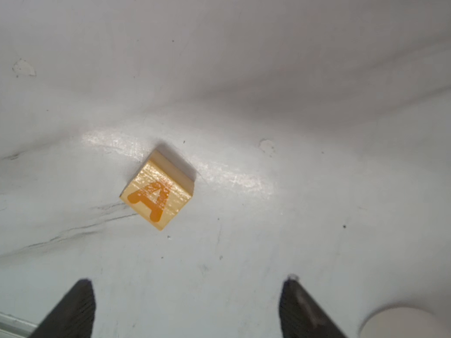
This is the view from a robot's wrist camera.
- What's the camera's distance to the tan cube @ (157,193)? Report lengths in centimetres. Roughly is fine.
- Roughly 16 centimetres from the viewpoint.
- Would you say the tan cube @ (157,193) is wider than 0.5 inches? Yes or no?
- Yes.
